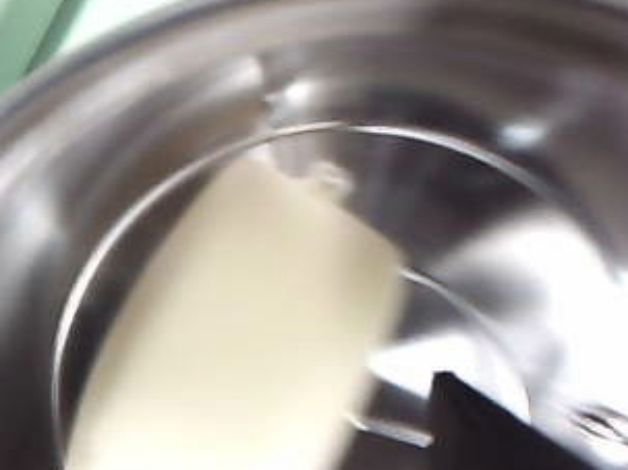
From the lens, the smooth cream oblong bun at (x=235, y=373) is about 131mm away.
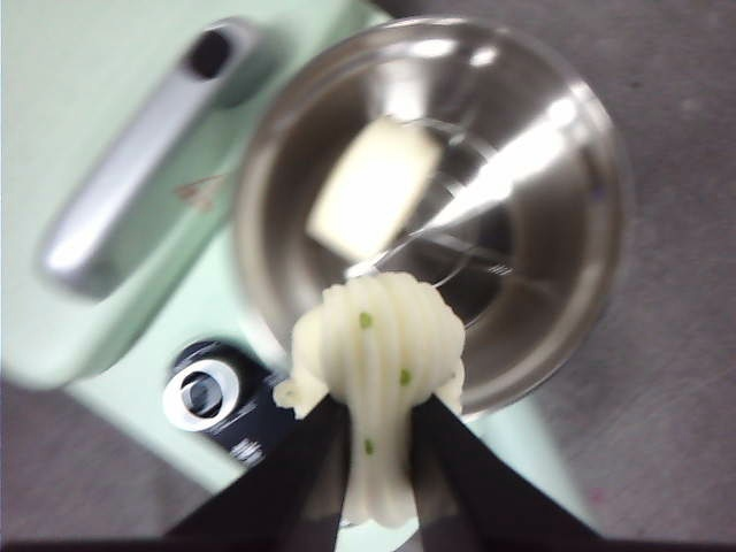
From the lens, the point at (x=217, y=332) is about 278mm away.
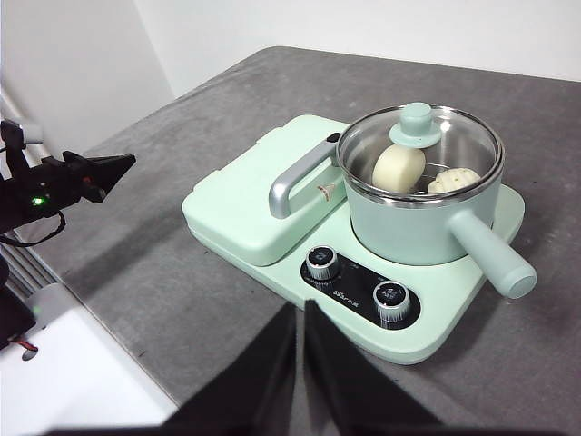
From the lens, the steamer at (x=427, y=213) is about 367mm away.
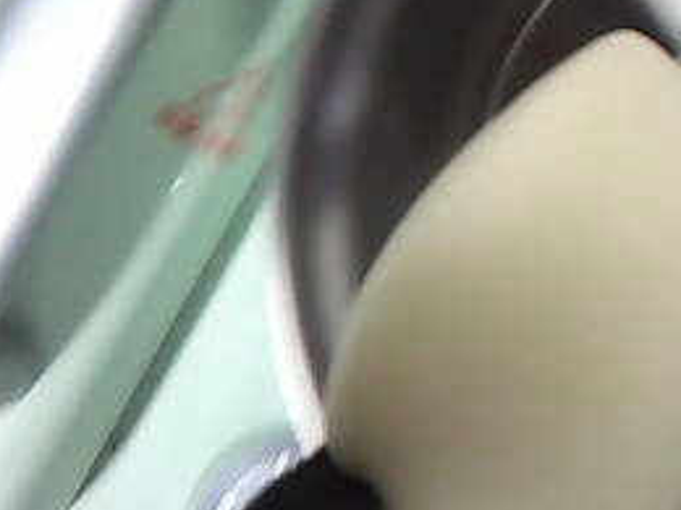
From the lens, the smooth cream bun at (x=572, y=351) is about 100mm away.
